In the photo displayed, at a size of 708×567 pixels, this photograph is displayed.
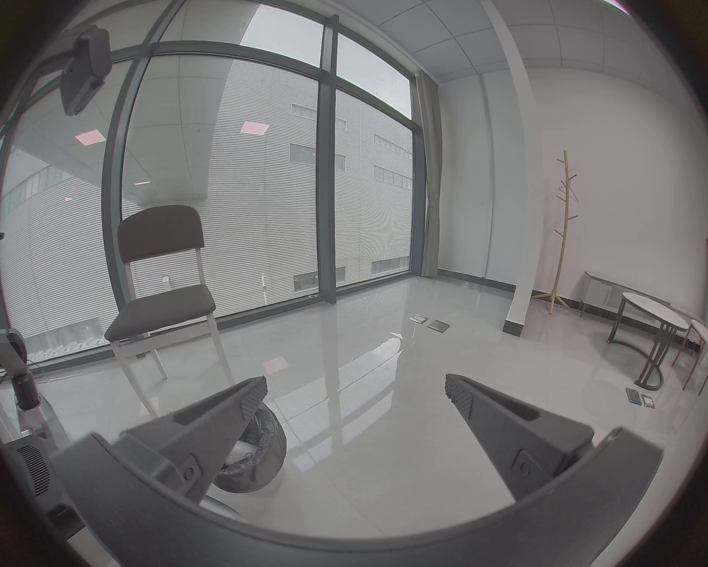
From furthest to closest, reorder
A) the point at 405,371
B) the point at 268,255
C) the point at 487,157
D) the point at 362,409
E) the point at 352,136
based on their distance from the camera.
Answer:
1. the point at 487,157
2. the point at 352,136
3. the point at 268,255
4. the point at 405,371
5. the point at 362,409

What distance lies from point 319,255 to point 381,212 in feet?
2.992

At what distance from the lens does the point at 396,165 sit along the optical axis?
2050 mm

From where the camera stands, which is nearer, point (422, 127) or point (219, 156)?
point (219, 156)

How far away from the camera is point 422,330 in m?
1.230

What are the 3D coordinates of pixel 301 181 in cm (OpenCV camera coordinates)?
(-42.4, -82.0, 140.0)

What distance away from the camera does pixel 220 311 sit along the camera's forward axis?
1197mm

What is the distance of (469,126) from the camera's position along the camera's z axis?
179.6 cm

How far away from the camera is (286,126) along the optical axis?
1185 mm

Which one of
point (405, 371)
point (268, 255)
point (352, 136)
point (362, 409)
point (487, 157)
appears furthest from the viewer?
point (487, 157)

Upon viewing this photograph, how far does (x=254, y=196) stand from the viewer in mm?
1197

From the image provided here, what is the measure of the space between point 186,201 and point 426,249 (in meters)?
2.560

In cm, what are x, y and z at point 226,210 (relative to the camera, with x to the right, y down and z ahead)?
(-86.3, -49.3, 109.4)

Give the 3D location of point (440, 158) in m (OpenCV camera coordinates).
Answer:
(1.136, -1.654, 2.114)

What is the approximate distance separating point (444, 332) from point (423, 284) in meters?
1.116

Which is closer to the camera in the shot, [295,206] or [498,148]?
[295,206]

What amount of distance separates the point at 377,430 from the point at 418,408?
0.196 metres

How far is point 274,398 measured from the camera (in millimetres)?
691

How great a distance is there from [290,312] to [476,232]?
236.8cm

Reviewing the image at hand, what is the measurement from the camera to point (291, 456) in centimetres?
46.1

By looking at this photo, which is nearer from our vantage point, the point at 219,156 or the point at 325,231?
the point at 219,156

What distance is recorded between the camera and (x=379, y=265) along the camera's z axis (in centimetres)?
221.5

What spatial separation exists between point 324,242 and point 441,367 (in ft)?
4.025
